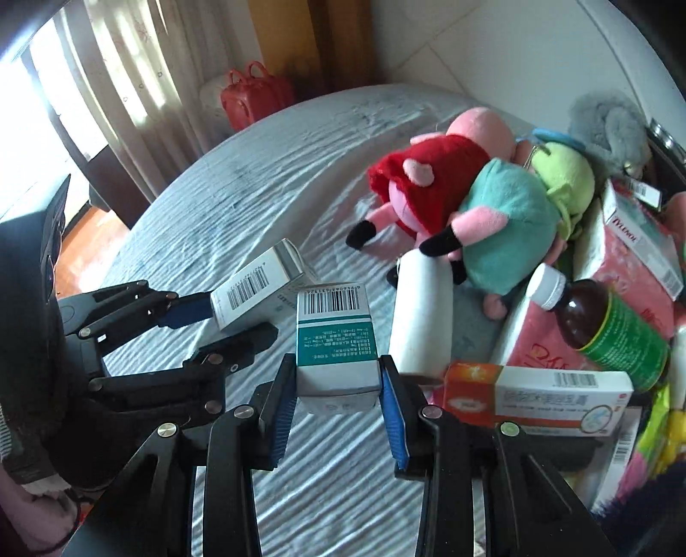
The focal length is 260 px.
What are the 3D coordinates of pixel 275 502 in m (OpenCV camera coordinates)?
(-0.048, 0.160, 0.148)

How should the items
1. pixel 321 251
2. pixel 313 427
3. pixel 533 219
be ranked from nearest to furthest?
1. pixel 533 219
2. pixel 313 427
3. pixel 321 251

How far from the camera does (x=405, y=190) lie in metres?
0.181

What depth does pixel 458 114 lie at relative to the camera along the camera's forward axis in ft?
1.222

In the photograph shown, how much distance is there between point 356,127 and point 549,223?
13.22 inches

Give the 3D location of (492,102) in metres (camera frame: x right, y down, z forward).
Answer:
(0.354, -0.435, 0.415)

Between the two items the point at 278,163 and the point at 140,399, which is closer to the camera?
the point at 140,399

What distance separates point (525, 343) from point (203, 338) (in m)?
0.256

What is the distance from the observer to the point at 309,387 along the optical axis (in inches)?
4.26

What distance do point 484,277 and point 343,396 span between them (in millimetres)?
131

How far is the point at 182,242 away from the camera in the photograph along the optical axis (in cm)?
28.9

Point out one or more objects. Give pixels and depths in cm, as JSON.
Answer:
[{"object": "grey box", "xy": [257, 287], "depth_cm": 14.2}, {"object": "red bag", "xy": [253, 97], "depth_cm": 56.0}]

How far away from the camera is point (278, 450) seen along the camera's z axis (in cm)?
7.3

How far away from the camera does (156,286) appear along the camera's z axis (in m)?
0.261

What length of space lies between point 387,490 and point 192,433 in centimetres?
14.8

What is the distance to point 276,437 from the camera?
0.073 m

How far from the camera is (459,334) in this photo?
0.621 ft

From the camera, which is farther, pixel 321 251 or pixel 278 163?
pixel 278 163
